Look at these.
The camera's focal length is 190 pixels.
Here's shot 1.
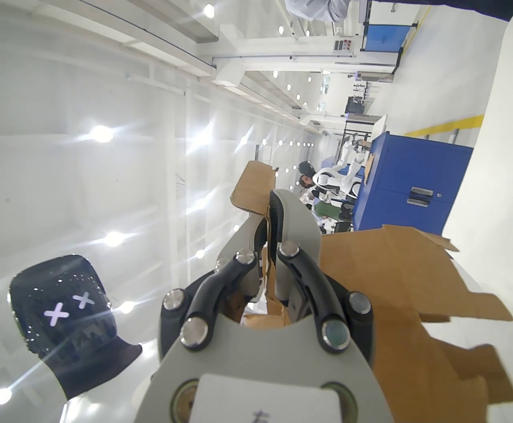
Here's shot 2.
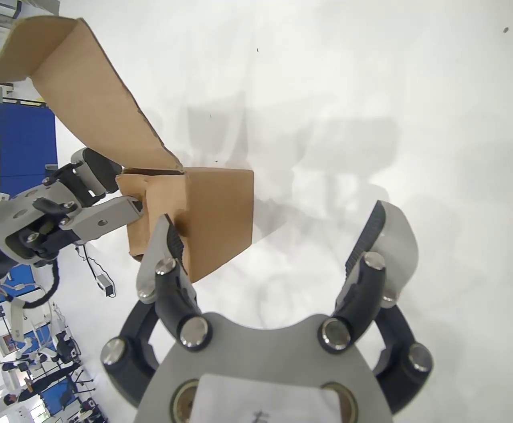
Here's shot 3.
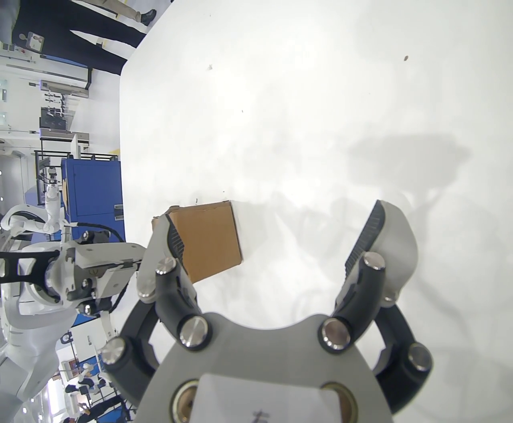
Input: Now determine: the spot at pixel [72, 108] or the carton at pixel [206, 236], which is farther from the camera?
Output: the spot at pixel [72, 108]
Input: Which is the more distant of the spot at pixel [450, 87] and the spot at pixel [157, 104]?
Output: the spot at pixel [157, 104]
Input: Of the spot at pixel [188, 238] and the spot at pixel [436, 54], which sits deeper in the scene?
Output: the spot at pixel [188, 238]
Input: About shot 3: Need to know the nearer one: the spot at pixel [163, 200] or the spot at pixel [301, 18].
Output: the spot at pixel [301, 18]
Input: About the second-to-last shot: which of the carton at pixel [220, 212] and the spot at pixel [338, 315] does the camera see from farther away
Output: the carton at pixel [220, 212]
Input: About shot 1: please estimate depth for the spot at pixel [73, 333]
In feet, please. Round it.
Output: 1 foot
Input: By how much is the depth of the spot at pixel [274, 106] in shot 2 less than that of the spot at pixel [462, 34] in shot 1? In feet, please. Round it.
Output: 6 feet
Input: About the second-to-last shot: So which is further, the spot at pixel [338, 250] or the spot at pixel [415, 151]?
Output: the spot at pixel [338, 250]
